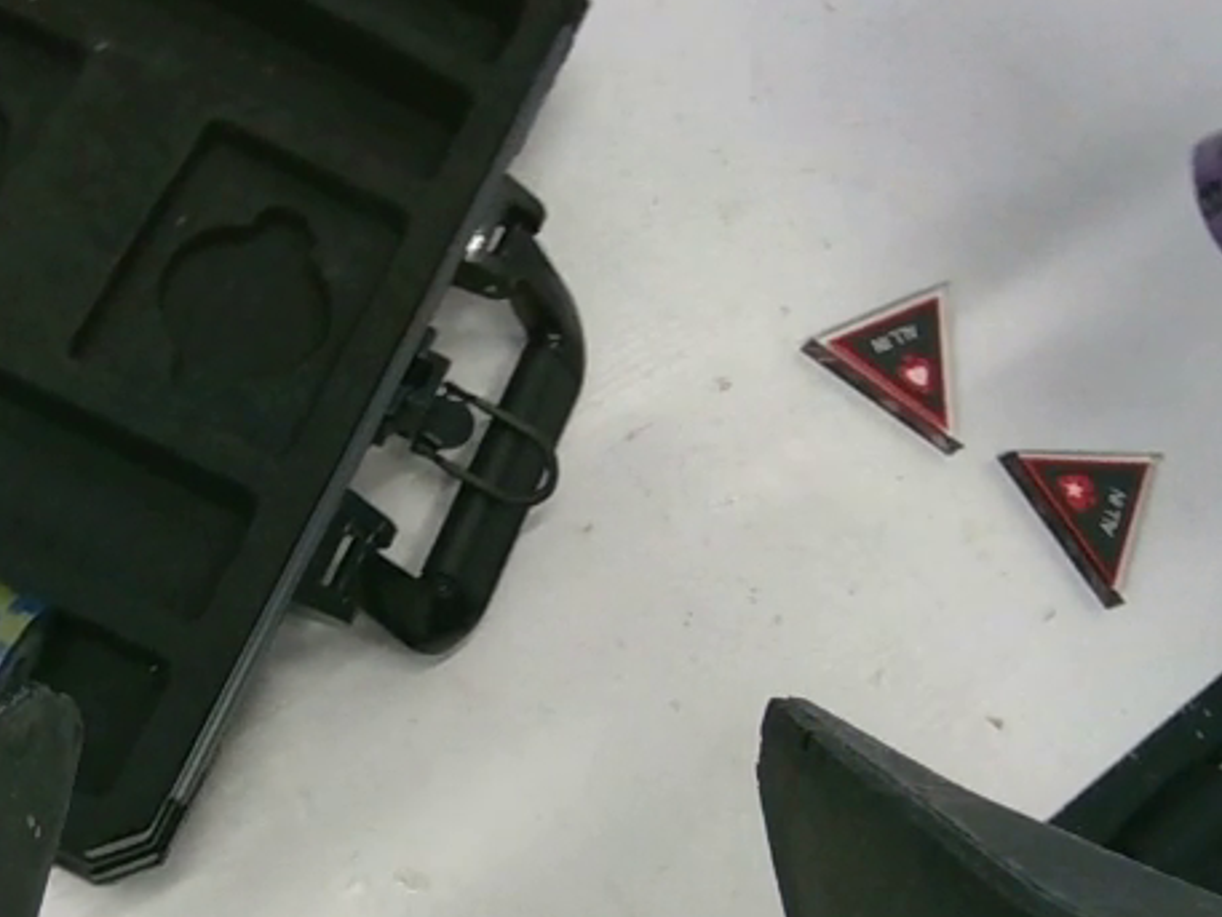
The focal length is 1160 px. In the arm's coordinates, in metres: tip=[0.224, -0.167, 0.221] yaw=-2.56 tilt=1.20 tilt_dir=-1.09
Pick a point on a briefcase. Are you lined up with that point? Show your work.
Briefcase: at (46, 279)
Where the gripper would land if lowered straight down: (266, 846)
Gap right in the image ≈ -0.074 m
Gap up in the image ≈ 0.149 m
Image right, in the arm's axes = (cos(yaw), sin(yaw)) = (cos(-2.56), sin(-2.56)) = (-0.836, -0.549)
Image up, in the arm's axes = (-sin(yaw), cos(yaw)) = (0.549, -0.836)
Move = gap right · image right + gap up · image up = -0.074 · (-0.836, -0.549) + 0.149 · (0.549, -0.836) = (0.144, -0.084) m
Goal = tip + move = (0.224, -0.167) + (0.144, -0.084) = (0.368, -0.251) m
Length of the move = √(0.144² + (-0.084)²) = 0.167 m
Lined up (within 0.02 m)? 0.167 ≥ 0.02, so no
